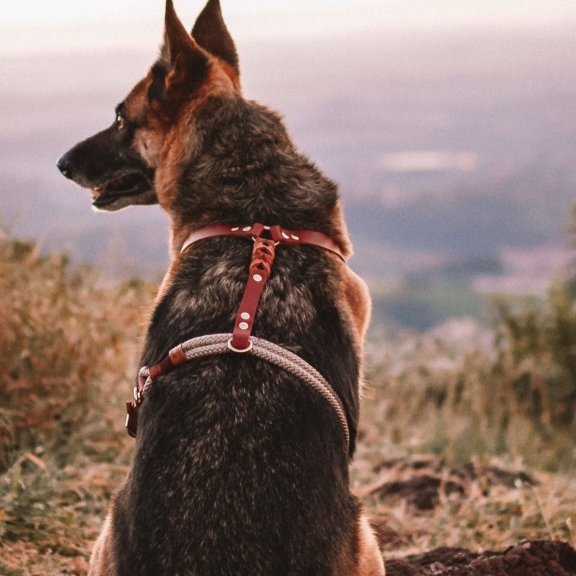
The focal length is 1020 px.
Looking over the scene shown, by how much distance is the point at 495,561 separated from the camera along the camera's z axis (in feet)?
15.2

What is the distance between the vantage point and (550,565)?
15.3 ft

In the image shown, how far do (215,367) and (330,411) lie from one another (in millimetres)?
386

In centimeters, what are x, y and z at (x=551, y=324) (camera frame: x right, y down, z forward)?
(284, 40, 1107)

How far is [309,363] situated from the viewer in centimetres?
315

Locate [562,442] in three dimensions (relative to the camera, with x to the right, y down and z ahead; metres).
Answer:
(2.51, 1.42, 9.30)

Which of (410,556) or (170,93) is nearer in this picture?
(170,93)

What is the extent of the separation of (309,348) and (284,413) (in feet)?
0.89

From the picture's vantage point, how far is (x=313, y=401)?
307 centimetres

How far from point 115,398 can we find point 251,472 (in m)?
4.45

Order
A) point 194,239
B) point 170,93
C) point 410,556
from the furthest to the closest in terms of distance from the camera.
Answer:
point 410,556 > point 170,93 > point 194,239

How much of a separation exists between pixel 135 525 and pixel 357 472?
13.7ft

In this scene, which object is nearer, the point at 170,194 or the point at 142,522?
the point at 142,522

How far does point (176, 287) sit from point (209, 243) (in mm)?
220

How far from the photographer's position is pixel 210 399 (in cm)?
300

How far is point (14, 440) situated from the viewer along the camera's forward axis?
650 centimetres

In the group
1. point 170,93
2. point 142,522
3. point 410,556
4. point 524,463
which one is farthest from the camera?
point 524,463

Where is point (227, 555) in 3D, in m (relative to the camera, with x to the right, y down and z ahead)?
(-0.17, 0.76, 2.83)

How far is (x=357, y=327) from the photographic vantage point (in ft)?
11.7

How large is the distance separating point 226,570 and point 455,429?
20.9 feet

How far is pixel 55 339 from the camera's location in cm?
704

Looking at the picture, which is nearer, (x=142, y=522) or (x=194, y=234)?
(x=142, y=522)

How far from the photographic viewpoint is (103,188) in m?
4.62
